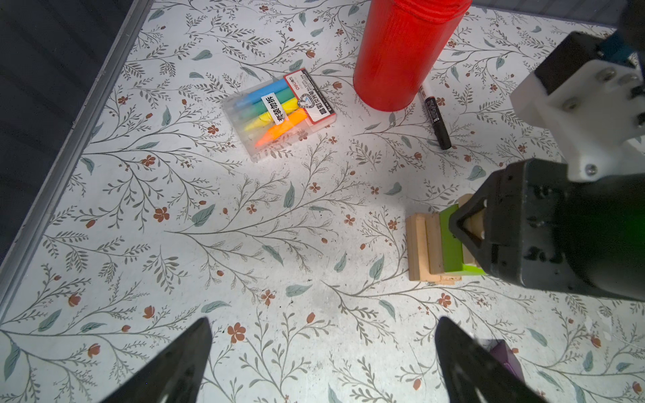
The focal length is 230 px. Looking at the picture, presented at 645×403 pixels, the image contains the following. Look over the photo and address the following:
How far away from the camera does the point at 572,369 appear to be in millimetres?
265

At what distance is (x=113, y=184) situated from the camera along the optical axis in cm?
29.2

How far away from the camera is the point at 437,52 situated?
284 mm

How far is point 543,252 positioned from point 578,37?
12.0 cm

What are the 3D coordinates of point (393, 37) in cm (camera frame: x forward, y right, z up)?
(26.5, 8.2, 18.0)

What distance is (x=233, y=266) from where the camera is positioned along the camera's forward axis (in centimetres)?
27.3

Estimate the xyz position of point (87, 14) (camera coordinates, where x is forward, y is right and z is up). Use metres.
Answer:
(0.374, -0.388, 0.288)

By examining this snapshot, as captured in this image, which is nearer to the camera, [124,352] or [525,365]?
[124,352]

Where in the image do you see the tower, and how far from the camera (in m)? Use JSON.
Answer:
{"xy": [428, 248], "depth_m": 0.264}

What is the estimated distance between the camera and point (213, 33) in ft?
1.259

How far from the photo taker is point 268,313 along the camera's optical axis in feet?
0.853

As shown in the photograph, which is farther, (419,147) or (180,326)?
(419,147)

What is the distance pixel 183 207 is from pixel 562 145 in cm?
35.7

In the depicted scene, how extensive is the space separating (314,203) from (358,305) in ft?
0.427

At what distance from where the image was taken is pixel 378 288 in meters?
0.277

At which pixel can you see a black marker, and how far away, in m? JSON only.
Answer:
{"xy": [434, 119], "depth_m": 0.348}

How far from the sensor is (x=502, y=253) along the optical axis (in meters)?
0.138

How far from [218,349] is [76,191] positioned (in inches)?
10.20

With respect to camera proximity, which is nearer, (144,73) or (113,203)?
(113,203)
